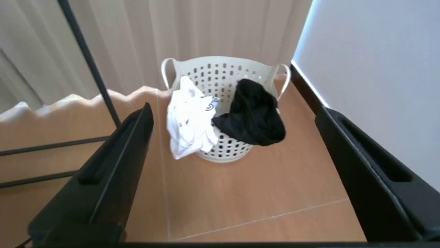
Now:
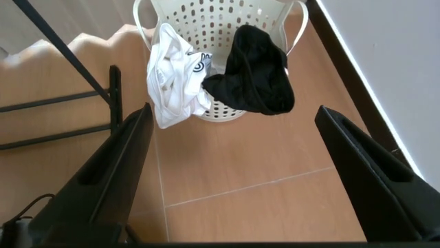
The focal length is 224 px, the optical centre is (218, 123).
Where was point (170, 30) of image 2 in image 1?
[188, 80]
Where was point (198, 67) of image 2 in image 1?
[209, 107]
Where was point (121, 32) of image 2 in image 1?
[139, 91]
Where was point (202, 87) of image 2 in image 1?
[211, 124]
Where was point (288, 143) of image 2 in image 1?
[284, 182]
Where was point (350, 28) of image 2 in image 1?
[326, 88]
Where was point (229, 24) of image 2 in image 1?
[230, 84]
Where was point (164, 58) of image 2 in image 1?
[182, 101]
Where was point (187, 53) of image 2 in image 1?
[200, 96]
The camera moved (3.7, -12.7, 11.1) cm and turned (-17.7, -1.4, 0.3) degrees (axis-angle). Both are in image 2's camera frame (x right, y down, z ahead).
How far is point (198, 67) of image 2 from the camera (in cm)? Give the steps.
Match in image 1: (209, 107)
Lens distortion: small
Without the rotation = (209, 107) rotated by (17.7, 1.4, -0.3) degrees = (214, 34)
Parallax in y = 34 - 67 = -33 px
Pixels from centre = 34 - 123 = -89 px
Depth = (focal length * move down - pixels from centre * move ahead) / parallax = (224 * (-12.7) - (-89) * 11.1) / (-33) = (-2844.8 - (-987.9)) / (-33) = -1856.9 / (-33) = 56.3 cm
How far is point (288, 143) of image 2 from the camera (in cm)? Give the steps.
Match in image 1: (284, 182)
Lens distortion: small
Without the rotation = (284, 182) rotated by (17.7, 1.4, -0.3) degrees = (288, 111)
Parallax in y = 111 - 143 = -32 px
Pixels from centre = 111 - 123 = -12 px
Depth = (focal length * move down - pixels from centre * move ahead) / parallax = (224 * (-12.7) - (-12) * 11.1) / (-32) = (-2844.8 - (-133.2)) / (-32) = -2711.6 / (-32) = 84.7 cm
